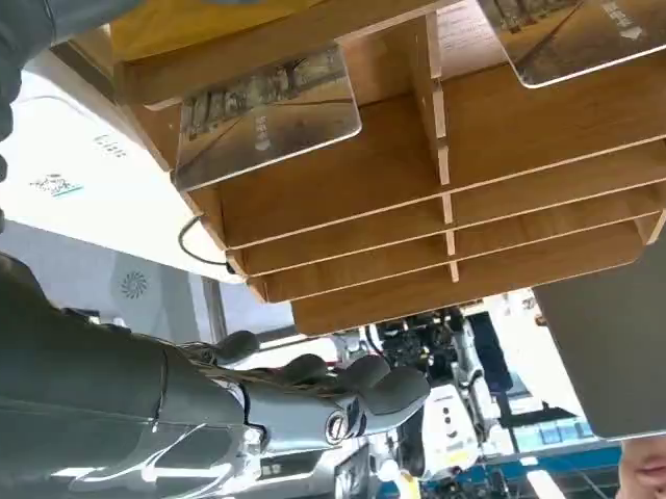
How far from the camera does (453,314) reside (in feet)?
7.657

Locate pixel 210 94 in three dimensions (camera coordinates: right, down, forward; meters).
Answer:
(-0.041, -0.052, 0.149)

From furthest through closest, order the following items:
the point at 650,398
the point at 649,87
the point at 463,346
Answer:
1. the point at 463,346
2. the point at 650,398
3. the point at 649,87

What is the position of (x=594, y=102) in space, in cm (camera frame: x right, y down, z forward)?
(11.2, -6.3, 19.8)

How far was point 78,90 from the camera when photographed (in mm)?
194

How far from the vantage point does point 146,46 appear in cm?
15.1

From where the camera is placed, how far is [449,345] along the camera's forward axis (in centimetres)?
222.8

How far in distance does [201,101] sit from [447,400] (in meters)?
2.093

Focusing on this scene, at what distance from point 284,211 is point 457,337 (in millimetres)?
2200

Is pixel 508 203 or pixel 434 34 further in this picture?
pixel 508 203

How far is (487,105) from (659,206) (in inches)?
4.01

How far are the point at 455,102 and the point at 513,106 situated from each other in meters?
0.025

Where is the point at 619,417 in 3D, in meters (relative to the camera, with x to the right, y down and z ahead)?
(0.172, 0.101, 0.277)

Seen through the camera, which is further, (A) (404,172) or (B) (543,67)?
(A) (404,172)

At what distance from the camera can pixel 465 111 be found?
20.8 centimetres

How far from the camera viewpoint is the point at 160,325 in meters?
1.409

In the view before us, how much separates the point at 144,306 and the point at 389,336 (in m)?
1.180

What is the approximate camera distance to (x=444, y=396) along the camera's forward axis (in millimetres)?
2033

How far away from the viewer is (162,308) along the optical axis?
141.6 cm

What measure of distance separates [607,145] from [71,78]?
229 mm

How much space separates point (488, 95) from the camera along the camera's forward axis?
0.209 metres

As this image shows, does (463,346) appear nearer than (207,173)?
No

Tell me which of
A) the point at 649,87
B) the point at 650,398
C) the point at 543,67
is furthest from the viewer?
the point at 650,398
